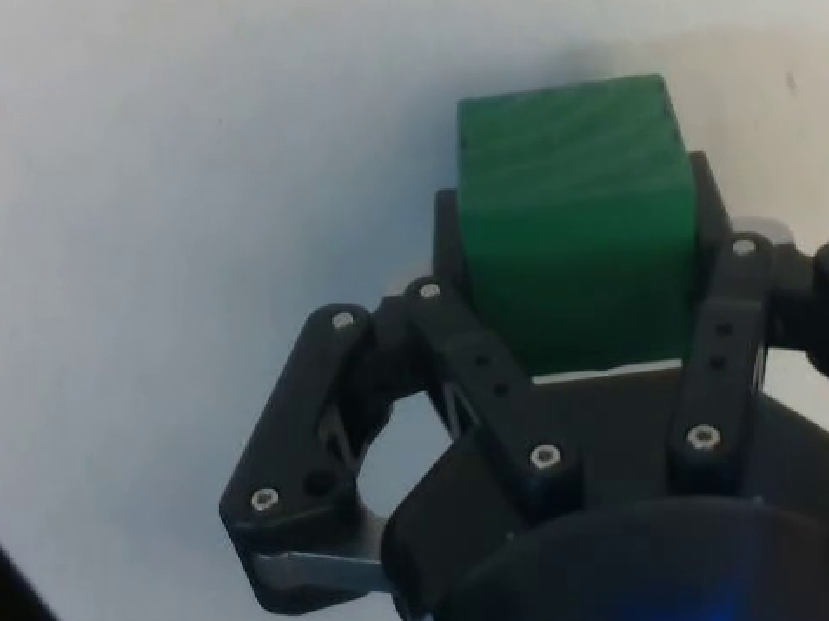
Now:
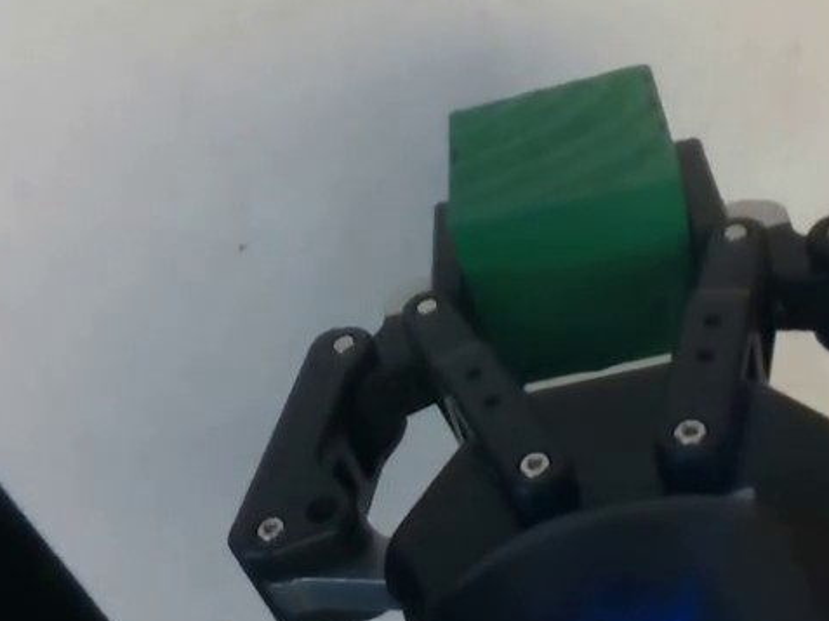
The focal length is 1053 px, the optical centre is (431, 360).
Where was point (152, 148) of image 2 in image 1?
[264, 267]
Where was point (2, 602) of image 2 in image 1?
out of view
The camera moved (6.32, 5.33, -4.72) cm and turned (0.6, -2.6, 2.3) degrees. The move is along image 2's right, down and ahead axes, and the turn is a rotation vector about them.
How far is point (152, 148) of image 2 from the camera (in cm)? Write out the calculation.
In image 1: (264, 267)
Lens distortion: small
Corrected for the turn = (264, 267) rotated by (-0.6, 2.6, -2.3) degrees = (309, 284)
Parallax in x = 309 - 152 = 157 px
Pixels from centre = 309 - 431 = -122 px
Depth = (focal length * move right - pixels from centre * move ahead) / parallax = (1053 * 6.32 - (-122) * (-4.72)) / 157 = (6654.96 - 575.84) / 157 = 6079.12 / 157 = 38.7 cm
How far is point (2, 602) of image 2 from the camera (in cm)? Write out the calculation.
In image 1: out of view, so can't triangulate
Depth by eye ~ 62.8 cm
